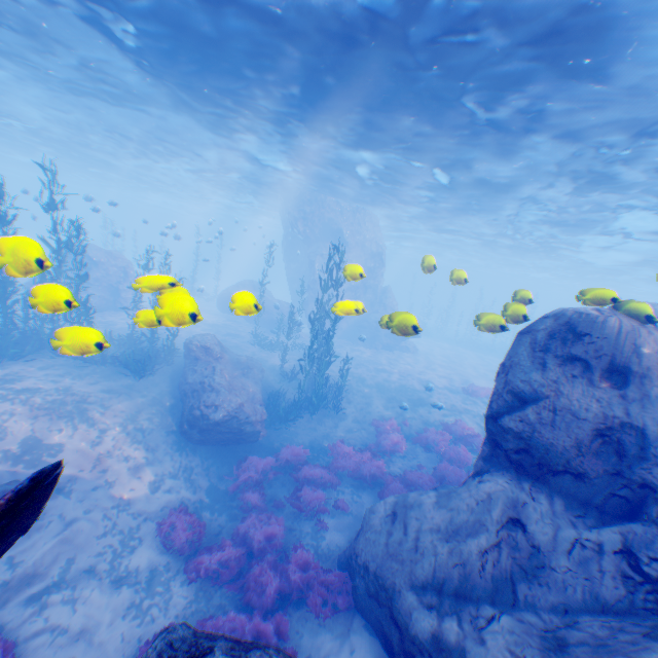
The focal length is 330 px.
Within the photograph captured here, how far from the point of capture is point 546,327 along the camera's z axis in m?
7.04

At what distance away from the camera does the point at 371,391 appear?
2017 centimetres

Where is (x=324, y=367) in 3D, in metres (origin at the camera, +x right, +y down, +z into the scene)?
(-0.23, 1.95, 16.67)

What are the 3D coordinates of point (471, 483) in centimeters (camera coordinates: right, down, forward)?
(314, 341, 726)

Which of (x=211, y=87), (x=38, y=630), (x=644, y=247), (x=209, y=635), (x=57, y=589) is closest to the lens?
(x=209, y=635)

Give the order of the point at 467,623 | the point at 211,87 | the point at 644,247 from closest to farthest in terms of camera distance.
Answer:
1. the point at 467,623
2. the point at 211,87
3. the point at 644,247

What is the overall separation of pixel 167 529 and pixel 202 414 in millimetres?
4090

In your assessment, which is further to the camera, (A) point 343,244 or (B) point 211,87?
(A) point 343,244

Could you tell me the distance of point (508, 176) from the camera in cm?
1700

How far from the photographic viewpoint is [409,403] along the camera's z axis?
62.5 feet

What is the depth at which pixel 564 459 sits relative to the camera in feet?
21.2

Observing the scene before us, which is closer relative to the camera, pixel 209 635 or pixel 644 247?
pixel 209 635

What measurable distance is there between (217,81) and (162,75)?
2.51 m

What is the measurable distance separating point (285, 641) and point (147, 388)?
1065cm

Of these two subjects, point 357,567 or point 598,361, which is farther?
point 357,567

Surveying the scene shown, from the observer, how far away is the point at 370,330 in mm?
31516

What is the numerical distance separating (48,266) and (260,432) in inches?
420

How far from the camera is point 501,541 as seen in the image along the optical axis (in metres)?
6.21

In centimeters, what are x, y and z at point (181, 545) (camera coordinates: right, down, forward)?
(-409, 600, 912)

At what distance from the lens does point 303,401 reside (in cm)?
1759

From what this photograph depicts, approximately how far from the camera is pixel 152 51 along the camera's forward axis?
12.2m

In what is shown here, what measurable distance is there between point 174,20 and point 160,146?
55.3 feet

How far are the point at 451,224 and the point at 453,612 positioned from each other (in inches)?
1213
